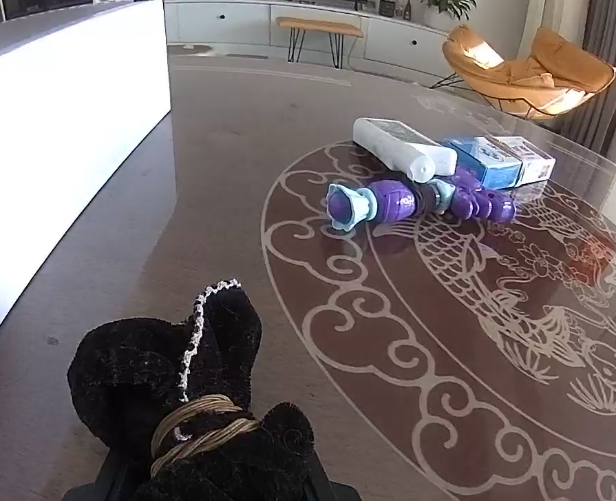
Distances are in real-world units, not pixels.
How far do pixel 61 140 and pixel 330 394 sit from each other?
176mm

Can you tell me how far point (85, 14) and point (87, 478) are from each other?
0.319 meters

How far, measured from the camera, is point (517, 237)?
0.887 feet

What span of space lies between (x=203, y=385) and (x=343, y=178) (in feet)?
0.686

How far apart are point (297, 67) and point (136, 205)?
1.219ft

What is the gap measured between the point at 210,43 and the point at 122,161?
263.2 centimetres

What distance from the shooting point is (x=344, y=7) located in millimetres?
2493

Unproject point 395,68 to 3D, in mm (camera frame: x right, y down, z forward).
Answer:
(604, -1170, 2523)

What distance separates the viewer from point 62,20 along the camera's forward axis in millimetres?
264

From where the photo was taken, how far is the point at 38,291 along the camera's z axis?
6.63 inches

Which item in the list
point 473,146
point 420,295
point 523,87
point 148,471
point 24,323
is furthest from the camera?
point 523,87

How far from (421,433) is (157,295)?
0.124 metres

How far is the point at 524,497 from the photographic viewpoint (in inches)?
5.08

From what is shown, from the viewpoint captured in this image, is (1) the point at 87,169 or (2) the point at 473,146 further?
(2) the point at 473,146

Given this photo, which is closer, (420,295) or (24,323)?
(24,323)

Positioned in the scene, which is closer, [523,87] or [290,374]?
[290,374]

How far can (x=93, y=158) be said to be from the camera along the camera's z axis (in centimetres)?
22.4

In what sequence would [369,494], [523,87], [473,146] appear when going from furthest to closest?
[523,87] → [473,146] → [369,494]

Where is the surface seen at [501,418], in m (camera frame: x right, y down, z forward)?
(0.085, 0.063, 0.156)

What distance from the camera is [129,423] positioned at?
3.61 inches

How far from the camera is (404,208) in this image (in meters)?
0.236

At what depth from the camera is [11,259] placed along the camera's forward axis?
15.5 cm

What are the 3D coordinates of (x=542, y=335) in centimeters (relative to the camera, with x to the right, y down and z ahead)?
(12.7, 3.6, 19.9)
